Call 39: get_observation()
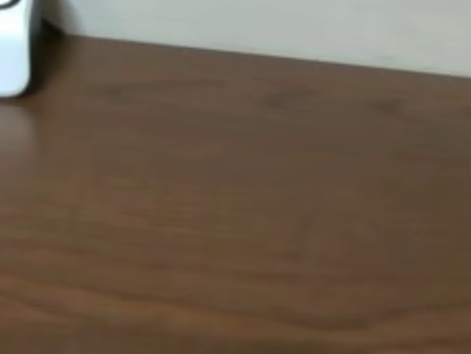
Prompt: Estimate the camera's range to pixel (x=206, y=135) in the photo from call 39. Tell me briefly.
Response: It's about 0.486 m away.

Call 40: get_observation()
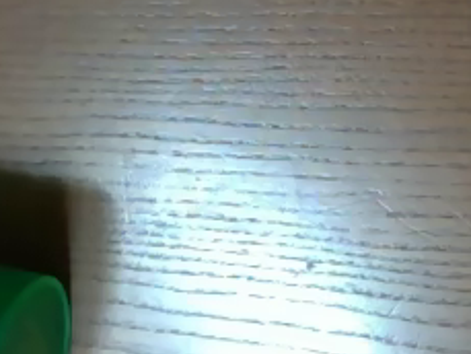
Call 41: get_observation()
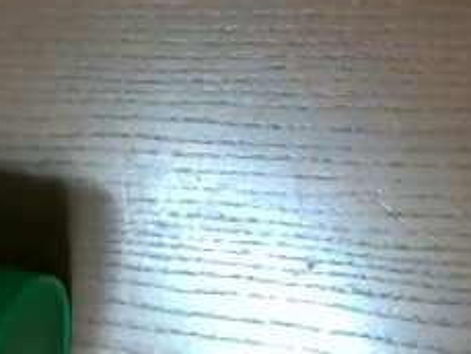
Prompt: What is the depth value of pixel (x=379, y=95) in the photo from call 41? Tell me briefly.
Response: Depth: 0.191 m.

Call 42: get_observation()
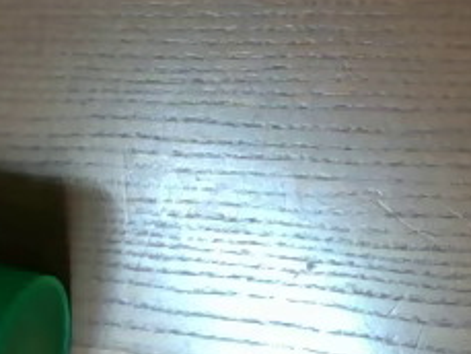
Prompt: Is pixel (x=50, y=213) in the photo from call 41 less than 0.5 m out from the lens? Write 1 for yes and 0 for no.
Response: 1

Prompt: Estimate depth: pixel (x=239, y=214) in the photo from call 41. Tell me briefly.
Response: Close to 0.213 m.

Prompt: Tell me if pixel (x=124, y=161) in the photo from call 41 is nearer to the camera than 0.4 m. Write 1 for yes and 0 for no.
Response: 1

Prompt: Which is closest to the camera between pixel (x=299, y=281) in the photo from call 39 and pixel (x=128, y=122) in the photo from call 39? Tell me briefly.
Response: That would be pixel (x=299, y=281) in the photo from call 39.

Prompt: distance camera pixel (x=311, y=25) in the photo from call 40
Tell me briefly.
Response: It's about 0.188 m away.

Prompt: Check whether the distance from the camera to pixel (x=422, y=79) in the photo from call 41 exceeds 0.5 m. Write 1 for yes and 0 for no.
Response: 0

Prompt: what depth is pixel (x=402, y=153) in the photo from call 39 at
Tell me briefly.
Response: Roughly 0.485 m from the viewpoint.

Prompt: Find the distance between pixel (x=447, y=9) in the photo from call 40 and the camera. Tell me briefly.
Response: It's roughly 0.180 m from the lens.

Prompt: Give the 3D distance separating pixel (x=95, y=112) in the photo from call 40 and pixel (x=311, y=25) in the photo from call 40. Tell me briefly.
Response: I get 0.072 m.

